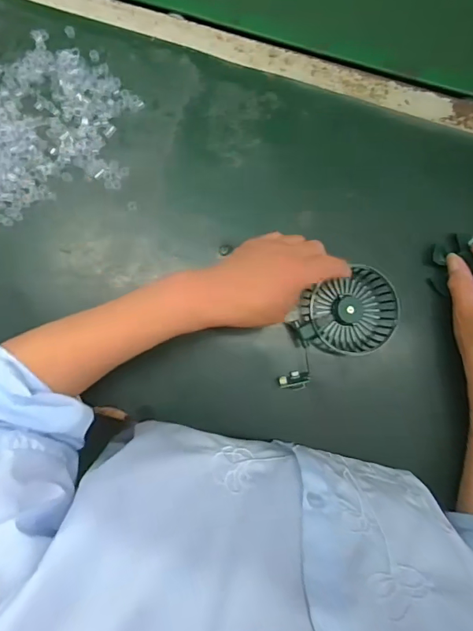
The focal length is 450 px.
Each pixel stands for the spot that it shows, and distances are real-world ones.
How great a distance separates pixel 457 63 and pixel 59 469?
35.22 inches

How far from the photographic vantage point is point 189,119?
1.549ft

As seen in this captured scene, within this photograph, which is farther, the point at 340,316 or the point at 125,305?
the point at 340,316

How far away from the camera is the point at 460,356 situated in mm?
446

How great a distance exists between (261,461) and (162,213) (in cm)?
27.1

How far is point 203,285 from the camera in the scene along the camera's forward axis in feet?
1.27

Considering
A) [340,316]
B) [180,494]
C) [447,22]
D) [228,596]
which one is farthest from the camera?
[447,22]

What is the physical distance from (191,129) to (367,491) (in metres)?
0.39

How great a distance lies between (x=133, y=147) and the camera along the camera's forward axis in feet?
1.53

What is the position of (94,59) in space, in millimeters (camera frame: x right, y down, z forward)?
(-155, -279, 470)

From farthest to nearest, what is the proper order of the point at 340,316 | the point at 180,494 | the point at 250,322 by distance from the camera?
the point at 340,316
the point at 250,322
the point at 180,494

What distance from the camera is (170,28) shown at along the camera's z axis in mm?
479

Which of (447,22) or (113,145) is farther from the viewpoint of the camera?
(447,22)

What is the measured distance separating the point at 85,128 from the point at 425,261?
1.281ft

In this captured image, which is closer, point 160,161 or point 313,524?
point 313,524

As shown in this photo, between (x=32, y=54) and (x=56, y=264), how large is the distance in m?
0.23

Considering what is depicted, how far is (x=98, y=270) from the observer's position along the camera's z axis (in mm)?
471

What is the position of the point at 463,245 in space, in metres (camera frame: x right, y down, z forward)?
(0.242, -0.075, 0.468)

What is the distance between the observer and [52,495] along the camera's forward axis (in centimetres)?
29.1

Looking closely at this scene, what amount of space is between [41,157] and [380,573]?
47.5cm

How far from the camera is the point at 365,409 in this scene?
18.45 inches

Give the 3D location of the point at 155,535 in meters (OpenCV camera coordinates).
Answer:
(-0.047, 0.125, 0.265)

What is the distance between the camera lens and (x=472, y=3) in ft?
2.35
